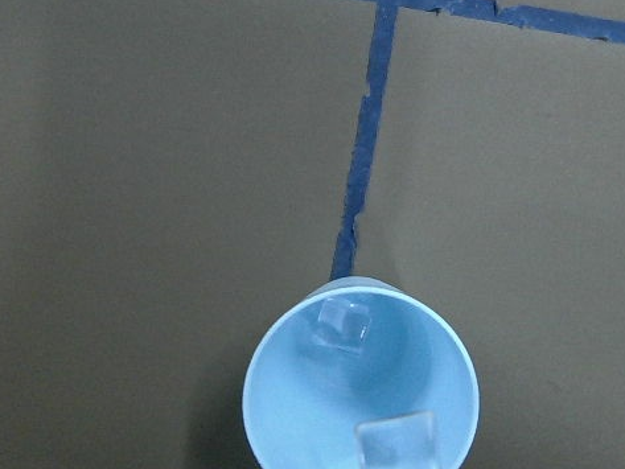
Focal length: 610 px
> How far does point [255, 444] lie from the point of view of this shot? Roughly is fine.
20 cm
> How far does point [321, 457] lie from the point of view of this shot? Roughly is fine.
23 cm
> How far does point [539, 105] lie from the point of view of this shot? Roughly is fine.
27 cm
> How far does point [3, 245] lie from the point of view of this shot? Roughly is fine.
29 cm
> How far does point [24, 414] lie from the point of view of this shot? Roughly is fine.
30 cm
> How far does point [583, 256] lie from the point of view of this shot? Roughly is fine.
27 cm
